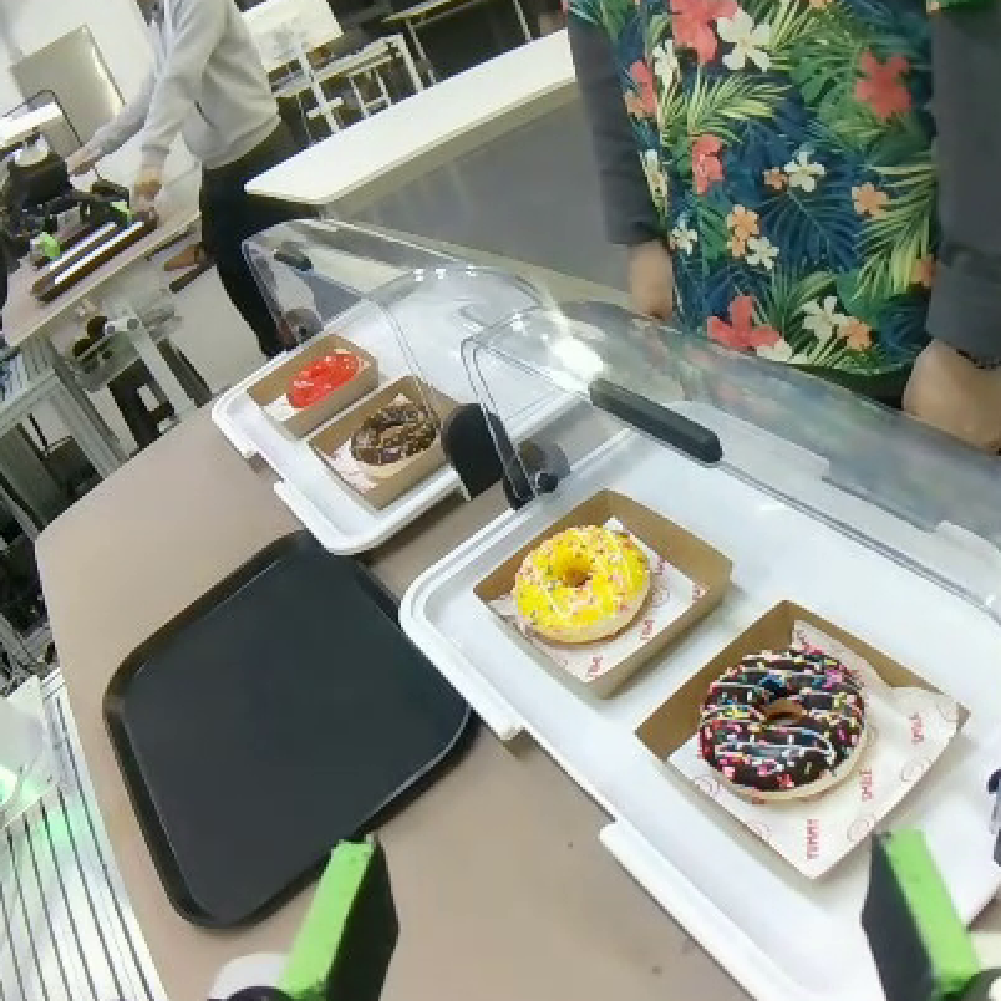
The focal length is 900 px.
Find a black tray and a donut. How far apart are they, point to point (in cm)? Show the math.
Black tray: pixel (280, 715), depth ≈ 65.3 cm
Donut: pixel (783, 733), depth ≈ 46.7 cm
Difference across the image ≈ 34.2 cm
Depth difference = 65.3 - 46.7 = 18.6 cm
Straight-line distance = √(difference across the image² + depth difference²) = √(34.2² + 18.6²) = 38.9 cm
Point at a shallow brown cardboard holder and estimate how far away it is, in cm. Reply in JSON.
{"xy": [673, 541], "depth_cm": 61.9}
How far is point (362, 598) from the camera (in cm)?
71.7
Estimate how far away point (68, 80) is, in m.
3.055
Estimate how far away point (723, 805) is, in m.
0.482
